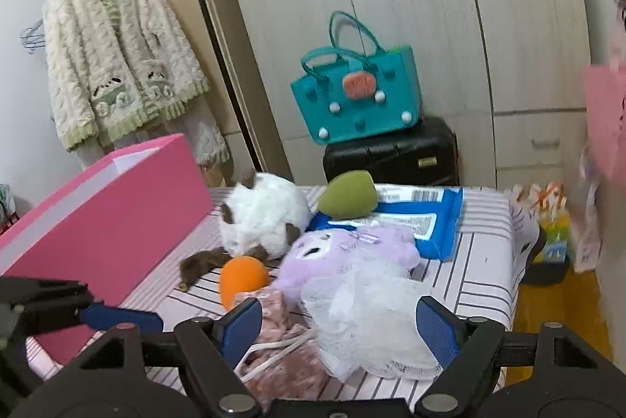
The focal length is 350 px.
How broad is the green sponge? 0.047 m wide.
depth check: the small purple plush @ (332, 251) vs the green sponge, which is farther The green sponge, by depth.
